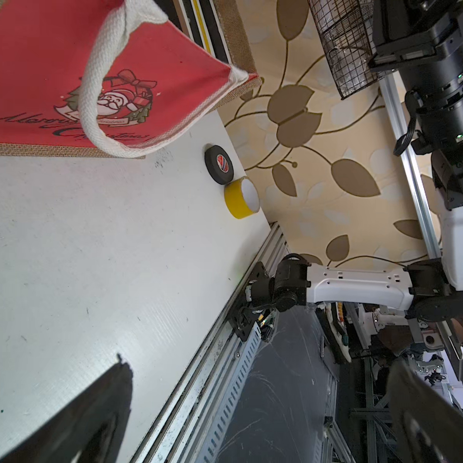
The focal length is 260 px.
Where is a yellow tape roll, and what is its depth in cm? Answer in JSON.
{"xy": [242, 196], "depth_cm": 60.2}
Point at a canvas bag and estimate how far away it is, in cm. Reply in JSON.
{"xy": [34, 58], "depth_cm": 19.2}
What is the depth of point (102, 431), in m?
0.079
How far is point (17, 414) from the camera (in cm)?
23.4
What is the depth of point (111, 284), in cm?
33.8
